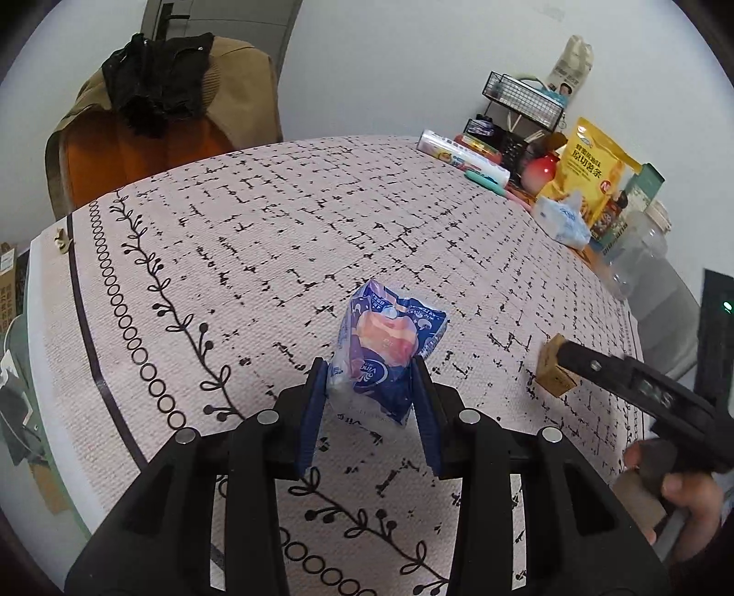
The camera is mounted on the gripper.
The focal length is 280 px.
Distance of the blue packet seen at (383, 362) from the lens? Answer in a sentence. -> Looking through the camera, the blue packet seen at (383, 362) is about 11.2 cm away.
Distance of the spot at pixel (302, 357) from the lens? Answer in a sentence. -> Looking through the camera, the spot at pixel (302, 357) is about 15.8 cm away.
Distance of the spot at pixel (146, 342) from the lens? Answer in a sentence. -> Looking through the camera, the spot at pixel (146, 342) is about 12.7 cm away.
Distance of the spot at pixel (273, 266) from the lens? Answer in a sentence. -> Looking through the camera, the spot at pixel (273, 266) is about 19.7 cm away.
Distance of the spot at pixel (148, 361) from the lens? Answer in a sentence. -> Looking through the camera, the spot at pixel (148, 361) is about 12.0 cm away.
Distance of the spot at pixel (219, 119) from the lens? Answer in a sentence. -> Looking through the camera, the spot at pixel (219, 119) is about 40.5 cm away.
